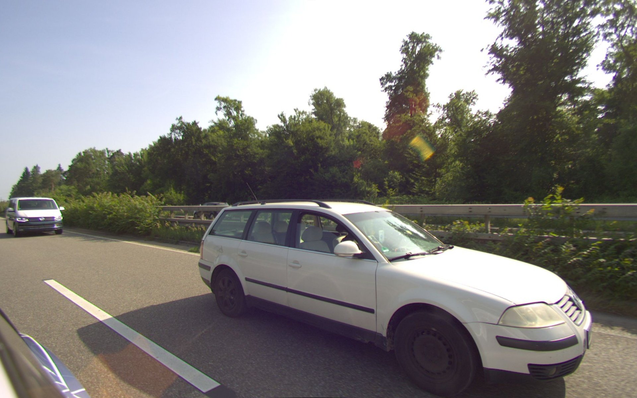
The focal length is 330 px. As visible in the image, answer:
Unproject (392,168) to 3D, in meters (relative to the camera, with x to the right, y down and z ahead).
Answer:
(11.44, -4.09, 47.64)

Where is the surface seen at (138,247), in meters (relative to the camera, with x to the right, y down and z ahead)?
(-6.00, 1.66, 11.35)

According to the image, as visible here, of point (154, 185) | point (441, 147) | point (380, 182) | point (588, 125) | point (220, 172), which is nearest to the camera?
point (588, 125)

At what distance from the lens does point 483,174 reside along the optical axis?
1274 inches

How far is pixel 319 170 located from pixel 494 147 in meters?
20.1

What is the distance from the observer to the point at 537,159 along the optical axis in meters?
29.3

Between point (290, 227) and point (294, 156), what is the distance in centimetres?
4319

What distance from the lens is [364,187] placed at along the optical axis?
131 feet

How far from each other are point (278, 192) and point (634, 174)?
38360mm

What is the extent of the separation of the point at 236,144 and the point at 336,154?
54.6 ft

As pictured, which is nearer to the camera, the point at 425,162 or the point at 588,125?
the point at 588,125

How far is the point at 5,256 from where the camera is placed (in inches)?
390

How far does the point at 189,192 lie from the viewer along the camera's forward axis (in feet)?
219

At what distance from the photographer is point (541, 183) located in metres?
27.3

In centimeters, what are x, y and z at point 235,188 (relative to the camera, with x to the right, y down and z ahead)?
(-1422, -166, 6002)

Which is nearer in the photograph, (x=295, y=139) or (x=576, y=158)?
(x=576, y=158)

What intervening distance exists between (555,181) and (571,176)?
1281mm

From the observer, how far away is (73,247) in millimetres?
11767

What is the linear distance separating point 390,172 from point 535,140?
53.3 ft

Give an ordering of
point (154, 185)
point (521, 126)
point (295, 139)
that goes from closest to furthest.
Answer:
point (521, 126) → point (295, 139) → point (154, 185)

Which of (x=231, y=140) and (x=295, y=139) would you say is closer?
(x=295, y=139)

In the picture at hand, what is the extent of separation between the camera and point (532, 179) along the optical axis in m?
29.8

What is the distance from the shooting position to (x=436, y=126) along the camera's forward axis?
40538mm
